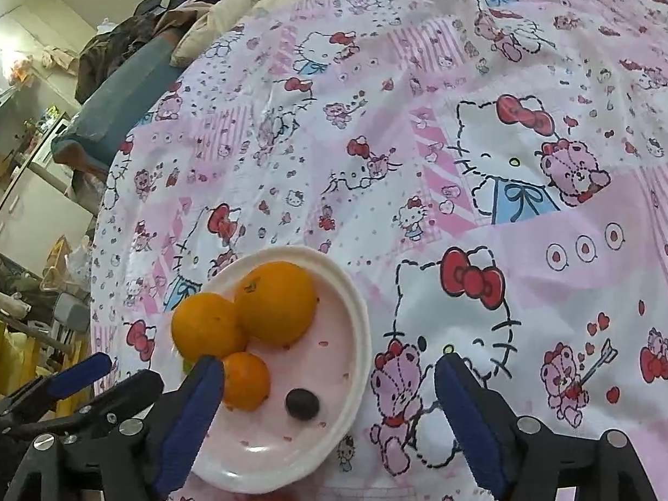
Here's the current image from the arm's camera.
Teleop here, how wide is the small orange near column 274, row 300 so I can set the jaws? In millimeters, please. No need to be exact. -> Approximately 59 mm.
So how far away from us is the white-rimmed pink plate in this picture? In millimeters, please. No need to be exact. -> Close to 219 mm.
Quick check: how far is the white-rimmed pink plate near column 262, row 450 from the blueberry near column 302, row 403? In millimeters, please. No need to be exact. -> approx 54 mm
